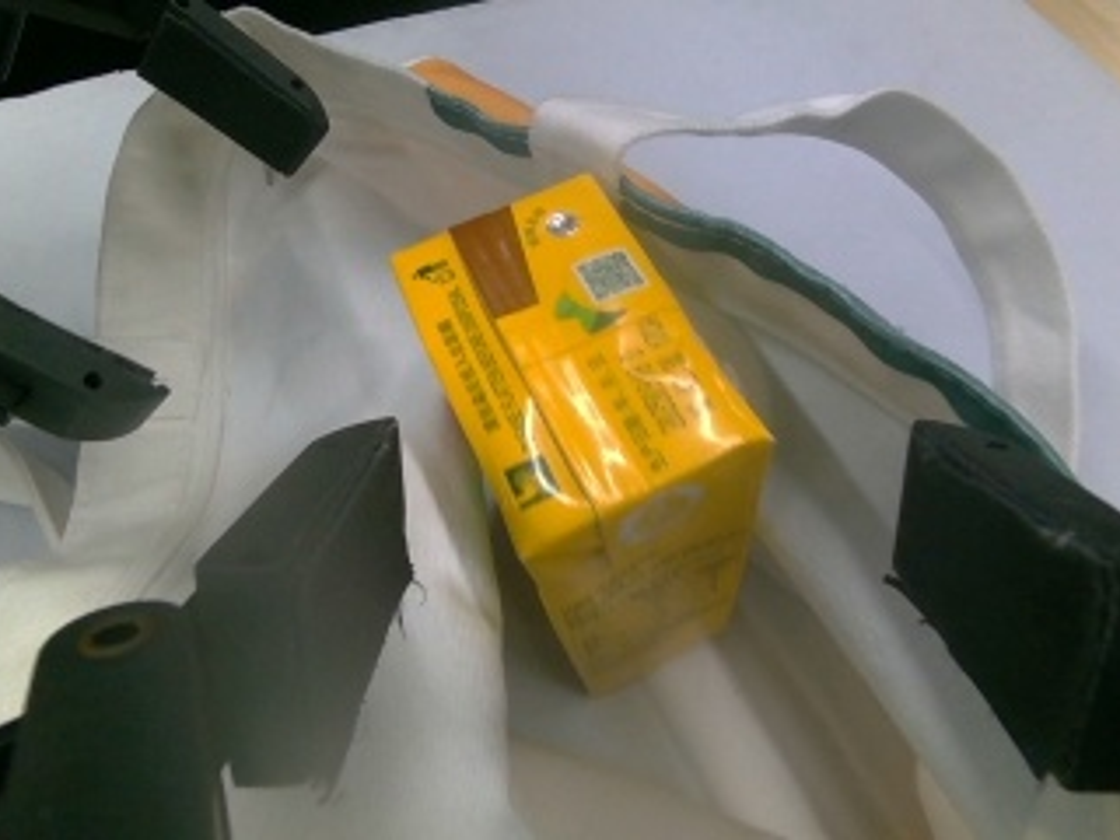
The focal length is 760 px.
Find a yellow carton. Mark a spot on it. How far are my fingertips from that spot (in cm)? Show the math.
Where the fingertips would meet: at (642, 477), depth ≈ 11.2 cm
Yellow carton: at (617, 435), depth ≈ 11.0 cm
Forward = object depth − fingertip depth = 11.0 − 11.2 = -0.2 cm
Right of the fingertips ≈ -0.4 cm
Down from the fingertips ≈ -0.6 cm
Straight-line distance = √(forward² + right² + down²) = √((-0.2)² + (-0.4)² + (-0.6)²) = 0.7 cm
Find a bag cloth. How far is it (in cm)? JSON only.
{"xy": [813, 729], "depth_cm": 19.0}
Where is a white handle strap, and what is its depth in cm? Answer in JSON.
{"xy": [890, 124], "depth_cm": 18.5}
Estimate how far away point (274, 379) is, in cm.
20.0
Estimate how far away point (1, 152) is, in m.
0.309
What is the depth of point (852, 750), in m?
0.187
